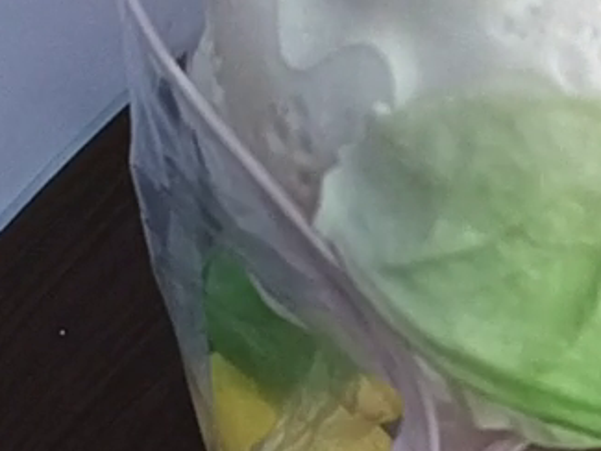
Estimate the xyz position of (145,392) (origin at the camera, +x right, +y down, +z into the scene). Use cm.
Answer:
(-10.1, 10.6, 38.3)

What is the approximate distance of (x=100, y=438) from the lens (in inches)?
14.59

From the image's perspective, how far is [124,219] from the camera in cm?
47.2

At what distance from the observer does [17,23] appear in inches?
18.28

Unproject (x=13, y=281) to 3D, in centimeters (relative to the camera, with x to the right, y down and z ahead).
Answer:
(-23.0, 4.0, 46.3)

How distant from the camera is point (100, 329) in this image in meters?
0.42

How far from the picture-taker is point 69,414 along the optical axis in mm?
385

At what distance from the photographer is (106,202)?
1.600 ft

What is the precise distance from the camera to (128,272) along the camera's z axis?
441mm

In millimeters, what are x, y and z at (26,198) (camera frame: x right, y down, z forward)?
(-243, -29, 519)

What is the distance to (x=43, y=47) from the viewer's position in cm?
49.4

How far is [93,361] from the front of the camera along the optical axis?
405mm
